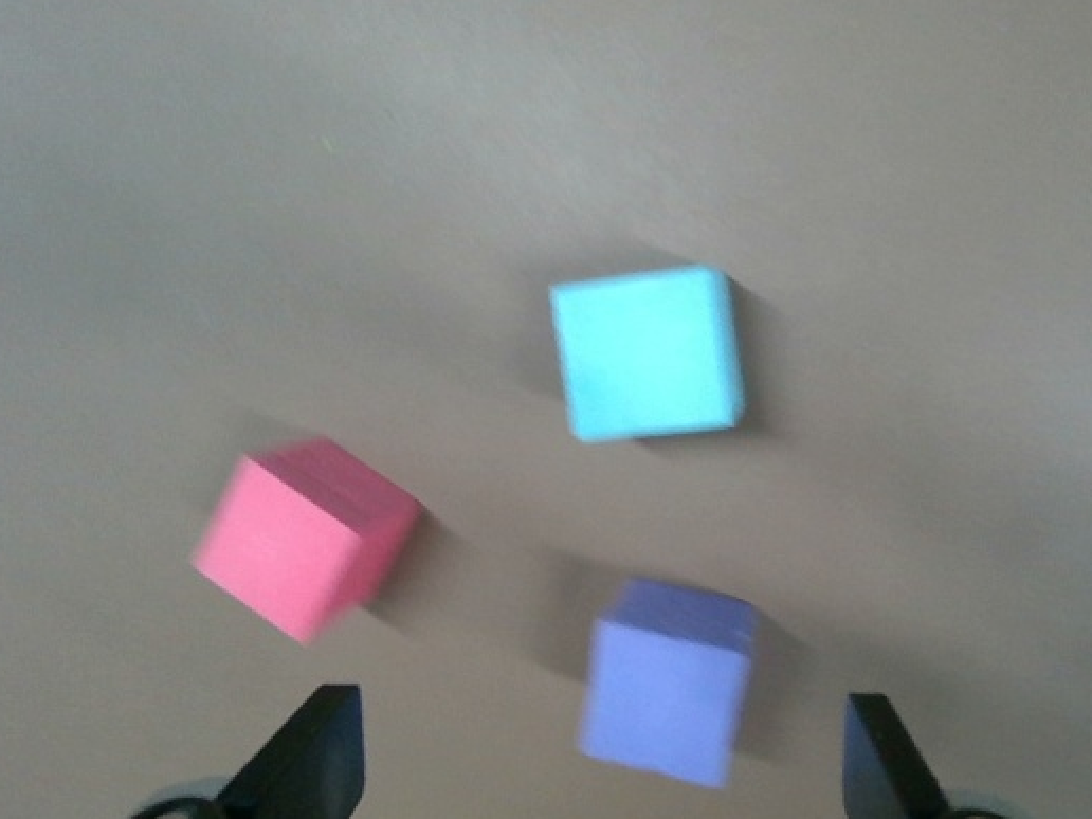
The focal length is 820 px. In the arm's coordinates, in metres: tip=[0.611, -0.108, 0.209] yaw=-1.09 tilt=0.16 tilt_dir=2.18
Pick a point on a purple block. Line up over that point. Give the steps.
Purple block: at (667, 682)
Spot straight below the gripper: (709, 512)
Gap right in the image ≈ -0.012 m
Gap up in the image ≈ -0.057 m
Image right, in the arm's axes = (cos(yaw), sin(yaw)) = (cos(-1.09), sin(-1.09)) = (0.462, -0.887)
Image up, in the arm's axes = (-sin(yaw), cos(yaw)) = (0.887, 0.462)
Move = gap right × image right + gap up × image up = -0.012 × (0.462, -0.887) + (-0.057) × (0.887, 0.462) = (-0.056, -0.016) m
Target = tip + move = (0.611, -0.108) + (-0.056, -0.016) = (0.555, -0.124) m
Distance to move = √((-0.056)² + (-0.016)²) = 0.058 m
Lined up to begin with (within 0.02 m)? 0.058 ≥ 0.02, so no
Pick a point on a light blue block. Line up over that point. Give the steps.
Light blue block: at (646, 352)
Spot straight below the gripper: (709, 512)
Gap right in the image ≈ -0.017 m
Gap up in the image ≈ 0.073 m
Image right, in the arm's axes = (cos(yaw), sin(yaw)) = (cos(-1.09), sin(-1.09)) = (0.462, -0.887)
Image up, in the arm's axes = (-sin(yaw), cos(yaw)) = (0.887, 0.462)
Move = gap right × image right + gap up × image up = -0.017 × (0.462, -0.887) + 0.073 × (0.887, 0.462) = (0.057, 0.049) m
Target = tip + move = (0.611, -0.108) + (0.057, 0.049) = (0.668, -0.059) m
Distance to move = √(0.057² + 0.049²) = 0.075 m
Lined up to begin with (within 0.02 m)? 0.075 ≥ 0.02, so no
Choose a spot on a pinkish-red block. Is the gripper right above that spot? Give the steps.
Pinkish-red block: at (301, 538)
Spot straight below the gripper: (709, 512)
Gap right in the image ≈ -0.167 m
Gap up in the image ≈ -0.003 m
Image right, in the arm's axes = (cos(yaw), sin(yaw)) = (cos(-1.09), sin(-1.09)) = (0.462, -0.887)
Image up, in the arm's axes = (-sin(yaw), cos(yaw)) = (0.887, 0.462)
Move = gap right × image right + gap up × image up = -0.167 × (0.462, -0.887) + (-0.003) × (0.887, 0.462) = (-0.080, 0.147) m
Target = tip + move = (0.611, -0.108) + (-0.080, 0.147) = (0.531, 0.039) m
Distance to move = √((-0.080)² + 0.147²) = 0.167 m
Lined up (within 0.02 m)? 0.167 ≥ 0.02, so no
